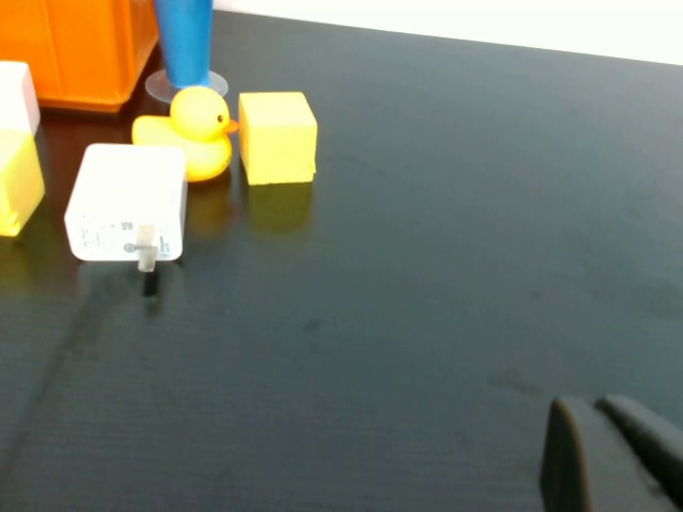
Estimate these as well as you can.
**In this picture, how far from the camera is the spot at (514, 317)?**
About 32.2 cm

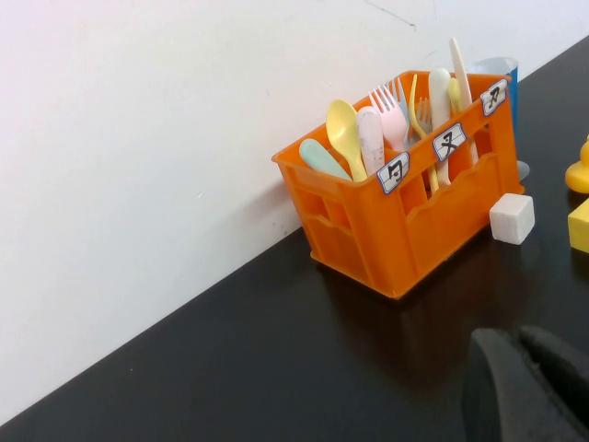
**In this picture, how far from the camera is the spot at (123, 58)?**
About 53.5 cm

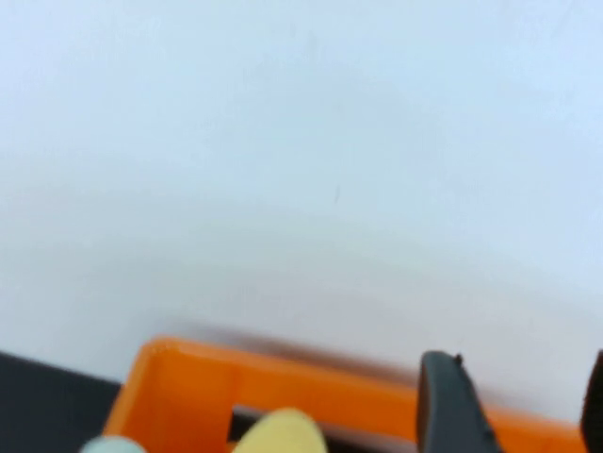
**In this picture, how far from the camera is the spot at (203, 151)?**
About 26.8 cm

